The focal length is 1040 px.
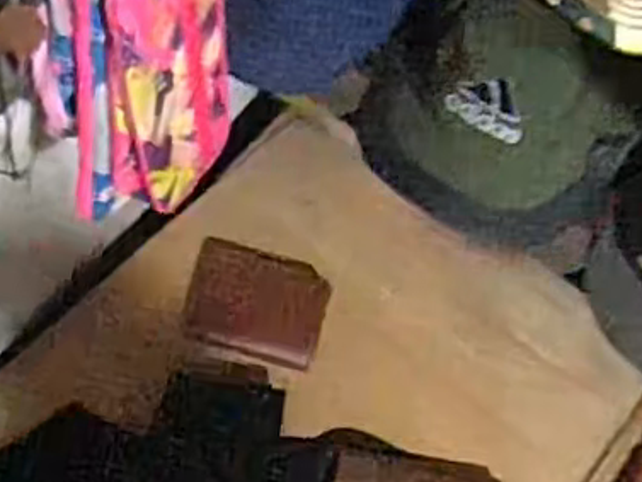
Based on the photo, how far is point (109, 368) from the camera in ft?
2.96

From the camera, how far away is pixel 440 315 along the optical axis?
1.00 m

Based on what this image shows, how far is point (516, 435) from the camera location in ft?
3.00

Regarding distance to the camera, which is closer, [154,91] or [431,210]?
[154,91]

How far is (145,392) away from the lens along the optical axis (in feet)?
2.93

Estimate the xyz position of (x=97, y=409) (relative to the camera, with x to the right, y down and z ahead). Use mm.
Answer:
(-188, 142, 876)

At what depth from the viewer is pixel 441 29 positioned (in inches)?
29.31

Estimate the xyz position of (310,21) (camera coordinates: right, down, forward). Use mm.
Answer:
(-8, -167, 778)

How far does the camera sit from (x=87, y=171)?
60.9cm

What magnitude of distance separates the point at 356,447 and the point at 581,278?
26.3 cm

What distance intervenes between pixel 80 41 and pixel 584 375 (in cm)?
60.5

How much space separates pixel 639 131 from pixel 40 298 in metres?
0.53

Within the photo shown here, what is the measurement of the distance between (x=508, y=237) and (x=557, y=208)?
0.139 ft

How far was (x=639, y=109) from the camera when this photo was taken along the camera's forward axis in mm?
684

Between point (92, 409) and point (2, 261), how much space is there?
146 millimetres

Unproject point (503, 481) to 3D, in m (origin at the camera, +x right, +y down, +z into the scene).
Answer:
(0.151, 0.199, 0.878)

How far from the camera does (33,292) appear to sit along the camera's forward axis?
90.2cm

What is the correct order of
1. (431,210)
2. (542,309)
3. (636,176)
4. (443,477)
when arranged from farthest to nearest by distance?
(542,309), (443,477), (431,210), (636,176)

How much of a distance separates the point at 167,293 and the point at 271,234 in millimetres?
119

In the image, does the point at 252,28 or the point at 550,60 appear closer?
the point at 550,60

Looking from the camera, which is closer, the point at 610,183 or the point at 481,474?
the point at 610,183

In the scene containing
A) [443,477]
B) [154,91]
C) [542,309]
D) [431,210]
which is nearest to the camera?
[154,91]

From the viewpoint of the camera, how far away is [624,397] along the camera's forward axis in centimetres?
94.6
